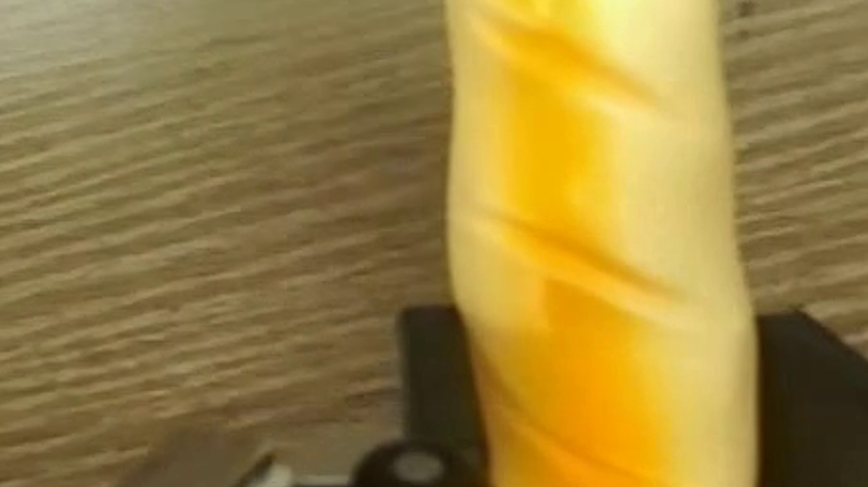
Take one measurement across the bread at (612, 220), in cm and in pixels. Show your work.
Actual span ~ 3.4 cm
Opposite edges: (447, 238), (736, 208)
Span in pixels = sqrt((736 - 447)**2 + (238 - 208)**2) = 291 px
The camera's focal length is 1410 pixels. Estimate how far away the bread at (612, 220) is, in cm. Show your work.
Depth = focal length * actual span / span in pixels = 1410 * 3.4 / 291 = 16.5 cm
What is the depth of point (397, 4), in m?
0.240
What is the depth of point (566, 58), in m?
0.159
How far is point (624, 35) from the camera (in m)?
0.158
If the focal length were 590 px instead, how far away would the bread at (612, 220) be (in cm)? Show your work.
Depth = focal length * actual span / span in pixels = 590 * 3.4 / 291 = 6.9 cm
